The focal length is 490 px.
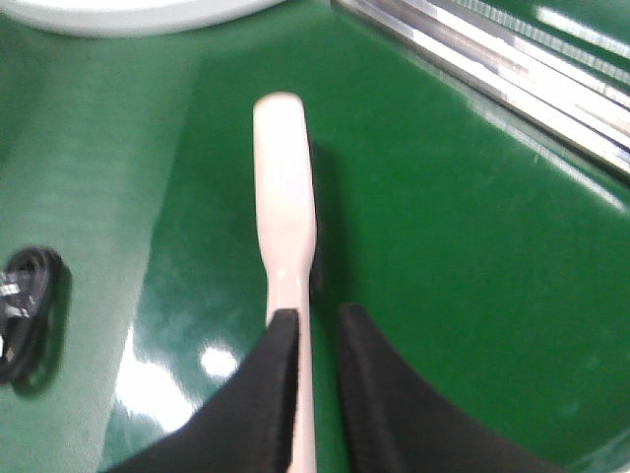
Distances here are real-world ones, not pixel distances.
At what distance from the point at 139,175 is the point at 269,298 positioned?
200 millimetres

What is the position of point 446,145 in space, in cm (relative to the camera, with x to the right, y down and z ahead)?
(10.5, -6.1, 39.1)

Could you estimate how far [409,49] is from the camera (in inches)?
18.01

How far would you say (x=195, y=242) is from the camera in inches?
14.38

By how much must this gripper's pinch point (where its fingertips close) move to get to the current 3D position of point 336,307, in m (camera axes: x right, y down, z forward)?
(0.014, 0.029, 0.206)

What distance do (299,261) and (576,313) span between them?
0.588ft

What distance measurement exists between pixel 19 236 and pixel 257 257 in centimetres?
19.4

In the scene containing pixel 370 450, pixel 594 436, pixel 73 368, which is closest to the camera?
pixel 370 450

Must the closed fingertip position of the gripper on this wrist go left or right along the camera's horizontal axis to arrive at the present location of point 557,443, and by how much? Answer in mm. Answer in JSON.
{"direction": "right", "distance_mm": 134}

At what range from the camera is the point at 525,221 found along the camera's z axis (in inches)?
13.66

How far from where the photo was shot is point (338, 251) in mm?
349

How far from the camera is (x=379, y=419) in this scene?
0.235 feet

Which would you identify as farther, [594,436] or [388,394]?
[594,436]

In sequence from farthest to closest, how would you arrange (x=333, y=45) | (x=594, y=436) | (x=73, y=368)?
1. (x=333, y=45)
2. (x=73, y=368)
3. (x=594, y=436)

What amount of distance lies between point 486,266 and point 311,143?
0.561 feet

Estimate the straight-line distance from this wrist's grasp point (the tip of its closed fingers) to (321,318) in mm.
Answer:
206

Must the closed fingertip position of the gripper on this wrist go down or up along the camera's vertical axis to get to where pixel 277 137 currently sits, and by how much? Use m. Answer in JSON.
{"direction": "up", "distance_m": 0.088}

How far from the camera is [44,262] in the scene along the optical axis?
1.162 ft

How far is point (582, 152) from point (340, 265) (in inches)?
8.14

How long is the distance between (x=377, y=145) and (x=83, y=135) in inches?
10.31

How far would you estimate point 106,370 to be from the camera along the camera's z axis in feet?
1.049

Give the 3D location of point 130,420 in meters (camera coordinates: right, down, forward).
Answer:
(-0.114, 0.123, 0.301)

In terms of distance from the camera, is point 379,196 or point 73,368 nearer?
point 73,368

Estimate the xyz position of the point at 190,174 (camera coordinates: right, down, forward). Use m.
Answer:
(-0.103, -0.038, 0.402)

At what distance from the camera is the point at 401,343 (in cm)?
30.9

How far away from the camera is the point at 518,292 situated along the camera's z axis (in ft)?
1.050

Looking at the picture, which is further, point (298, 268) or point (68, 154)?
point (68, 154)
